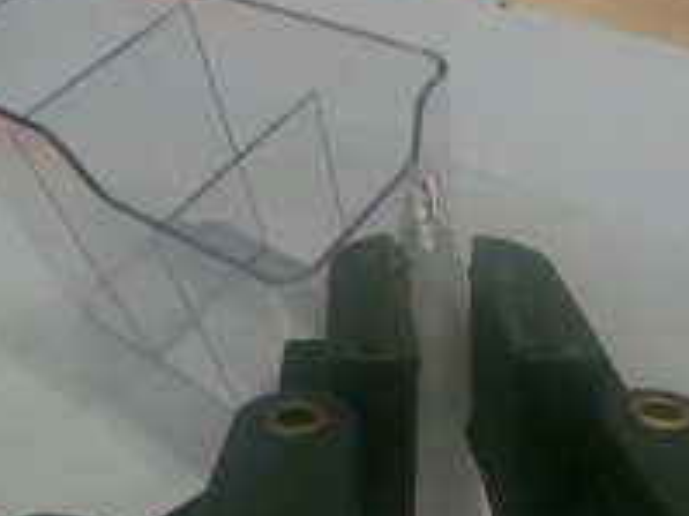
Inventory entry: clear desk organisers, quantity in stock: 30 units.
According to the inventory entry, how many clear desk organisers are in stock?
The inventory entry lists 30 units in stock.
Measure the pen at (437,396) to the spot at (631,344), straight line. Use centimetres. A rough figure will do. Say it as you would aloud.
fifteen centimetres
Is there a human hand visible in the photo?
No, no human hand is visible in the photo.
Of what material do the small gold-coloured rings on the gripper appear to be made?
The small rings appear to be made of metal.
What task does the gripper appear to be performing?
Placing a pen-like object into a container.
